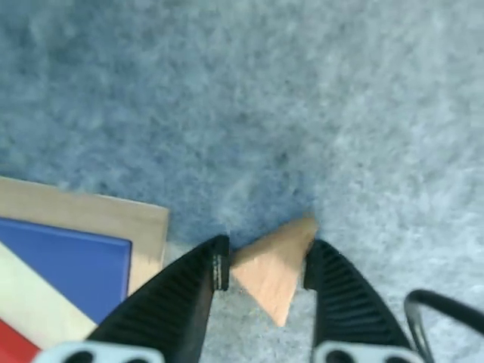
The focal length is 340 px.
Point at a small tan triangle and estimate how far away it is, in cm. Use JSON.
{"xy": [266, 266], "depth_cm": 11.4}
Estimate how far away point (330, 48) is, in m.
0.092
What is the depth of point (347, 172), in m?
0.107
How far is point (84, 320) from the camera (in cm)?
13.4
